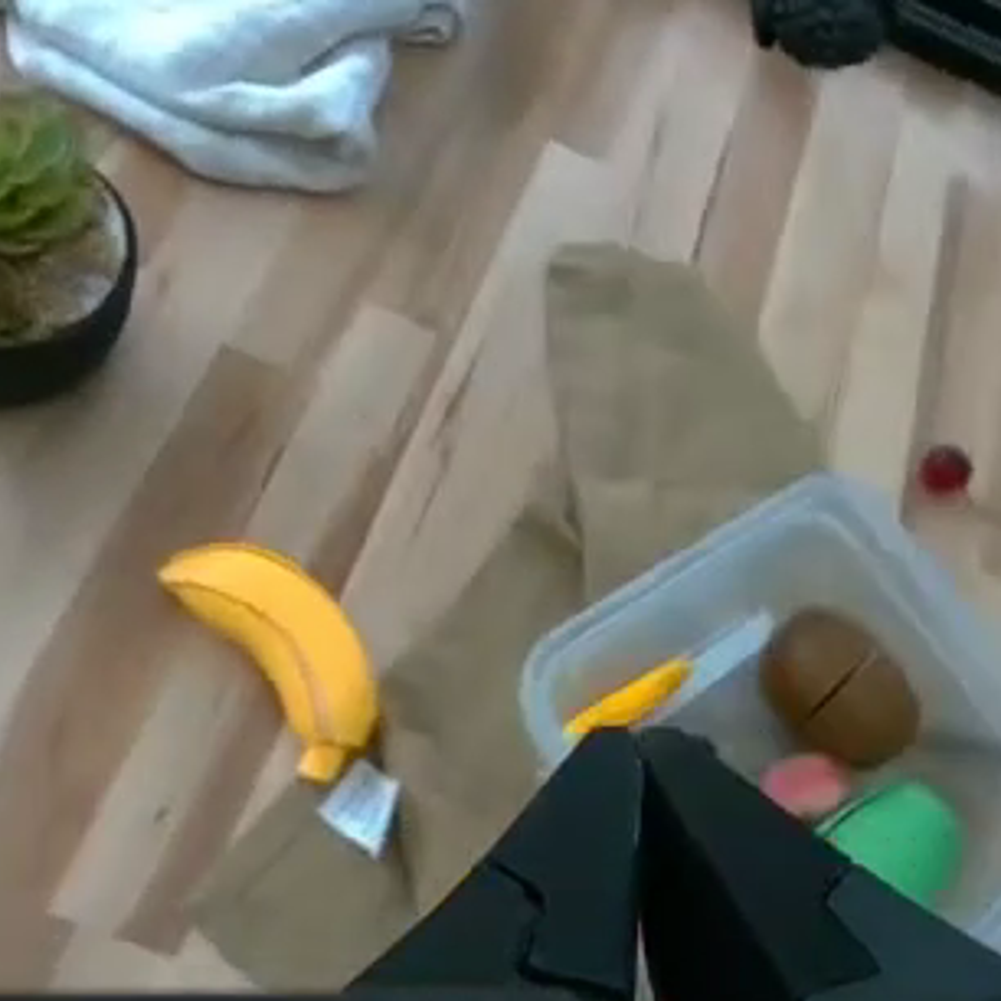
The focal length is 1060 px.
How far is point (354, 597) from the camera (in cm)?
41.3
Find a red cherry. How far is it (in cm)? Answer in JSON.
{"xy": [947, 462], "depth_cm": 50.5}
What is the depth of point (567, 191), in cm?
53.8
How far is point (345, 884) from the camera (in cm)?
36.5
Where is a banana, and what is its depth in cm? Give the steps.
Location: (246, 590)
Endpoints: (214, 544), (361, 748)
Span in the image = sqrt((361 - 214)**2 + (748 - 544)**2) = 251 px
Physical span ~ 9.1 cm
Depth = focal length * physical span / span in the image = 1060 * 9.1 / 251 = 38.4 cm
